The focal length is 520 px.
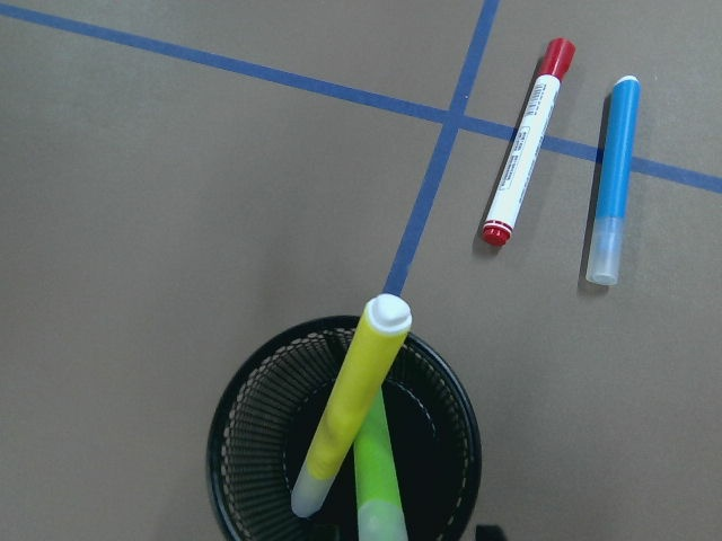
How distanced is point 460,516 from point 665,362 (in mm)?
160

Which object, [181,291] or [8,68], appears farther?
[8,68]

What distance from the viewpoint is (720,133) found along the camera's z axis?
307 mm

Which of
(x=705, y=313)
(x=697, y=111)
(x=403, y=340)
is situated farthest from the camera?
(x=697, y=111)

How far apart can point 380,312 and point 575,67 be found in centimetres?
25.9

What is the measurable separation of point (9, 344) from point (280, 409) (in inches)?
7.02

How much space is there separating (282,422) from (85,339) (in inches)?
5.42

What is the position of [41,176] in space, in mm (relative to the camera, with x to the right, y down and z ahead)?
(-202, -58, 328)

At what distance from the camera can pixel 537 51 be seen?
0.337 meters

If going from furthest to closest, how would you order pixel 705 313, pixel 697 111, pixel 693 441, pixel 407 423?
pixel 697 111, pixel 705 313, pixel 693 441, pixel 407 423

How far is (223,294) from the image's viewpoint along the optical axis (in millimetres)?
292

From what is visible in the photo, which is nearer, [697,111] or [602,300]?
[602,300]

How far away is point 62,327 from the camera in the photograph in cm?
29.2

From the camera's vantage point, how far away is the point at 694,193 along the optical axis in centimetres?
29.5

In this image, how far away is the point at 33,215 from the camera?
31.8cm

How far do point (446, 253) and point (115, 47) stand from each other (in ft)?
0.892

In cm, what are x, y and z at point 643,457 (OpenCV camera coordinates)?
(13.6, 9.1, 24.9)

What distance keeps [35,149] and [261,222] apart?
163 millimetres

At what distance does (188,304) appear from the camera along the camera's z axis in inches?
11.47

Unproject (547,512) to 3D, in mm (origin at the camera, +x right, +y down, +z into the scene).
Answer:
(87, 115, 244)

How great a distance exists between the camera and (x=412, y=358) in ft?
0.626

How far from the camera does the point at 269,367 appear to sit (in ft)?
0.627

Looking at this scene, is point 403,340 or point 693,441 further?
point 693,441
